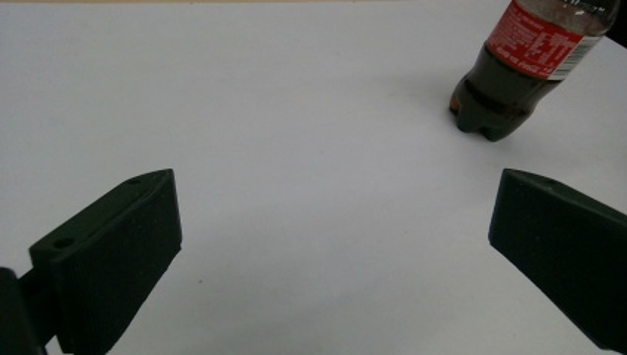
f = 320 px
For pixel column 126, row 224 and pixel column 469, row 169, whose distance to the camera is larger?
a. pixel column 469, row 169
b. pixel column 126, row 224
a.
How much distance separates the camera from the bottle at column 518, row 70?
a. 33 centimetres
b. 23 centimetres
c. 50 centimetres
d. 74 centimetres
b.
What is the distance between the camera and pixel column 348, row 178?
a. 12 centimetres
b. 42 centimetres
c. 6 centimetres
d. 22 centimetres
d.
What is the range offset of pixel column 156, row 95 behind pixel column 525, row 315?
a. 9 centimetres
b. 5 centimetres
b.
How far is pixel column 327, row 228 from where the picture was taken?
a. 19 centimetres
b. 6 centimetres
c. 11 centimetres
d. 3 centimetres
a.
What's the distance to pixel column 324, row 212 from the camera position?
a. 20 centimetres
b. 43 centimetres
a.
